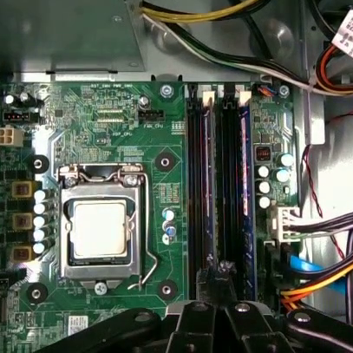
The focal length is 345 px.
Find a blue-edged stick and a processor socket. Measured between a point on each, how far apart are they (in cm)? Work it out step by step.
Blue-edged stick: at (245, 188), depth ≈ 19.1 cm
Processor socket: at (100, 227), depth ≈ 19.7 cm
Difference across the image ≈ 8.5 cm
Depth difference = 19.7 - 19.1 = 0.6 cm
Distance = sqrt(difference across the image^2 + depth difference^2) = sqrt(8.5^2 + 0.6^2) = 8.5 cm
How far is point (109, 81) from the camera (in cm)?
21.0
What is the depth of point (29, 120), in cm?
20.0
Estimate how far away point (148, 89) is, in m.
0.211
